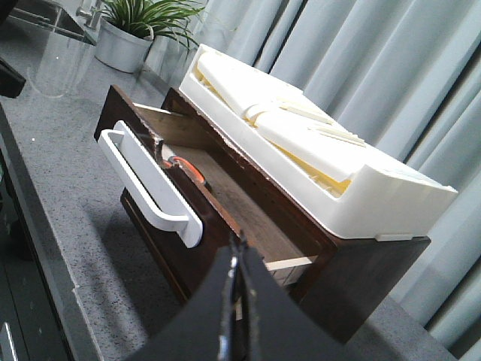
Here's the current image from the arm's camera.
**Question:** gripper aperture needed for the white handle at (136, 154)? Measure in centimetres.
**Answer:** 4.0cm

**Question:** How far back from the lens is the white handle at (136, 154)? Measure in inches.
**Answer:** 15.8in

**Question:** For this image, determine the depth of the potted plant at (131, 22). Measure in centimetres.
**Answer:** 125.5cm

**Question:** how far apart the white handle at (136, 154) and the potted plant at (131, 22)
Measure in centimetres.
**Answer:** 101.6cm

